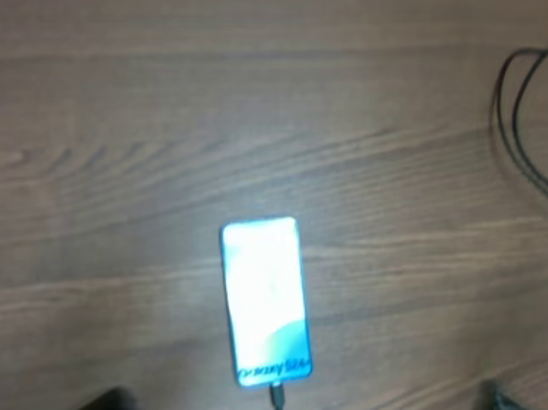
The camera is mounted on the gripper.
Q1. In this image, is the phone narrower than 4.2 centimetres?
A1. No

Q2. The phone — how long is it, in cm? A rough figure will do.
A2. 16 centimetres

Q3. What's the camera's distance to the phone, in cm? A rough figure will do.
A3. 46 centimetres

